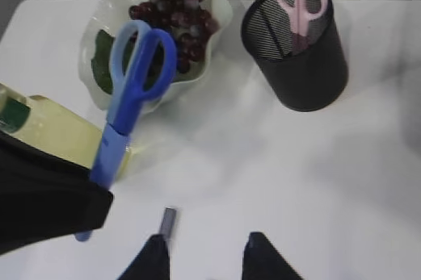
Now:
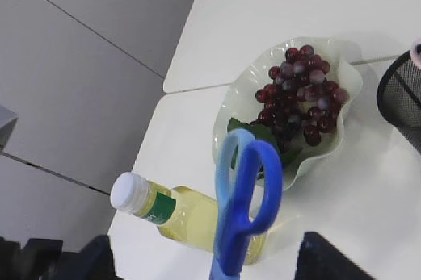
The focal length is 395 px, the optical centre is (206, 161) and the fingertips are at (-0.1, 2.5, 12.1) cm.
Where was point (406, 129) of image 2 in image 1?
[263, 61]
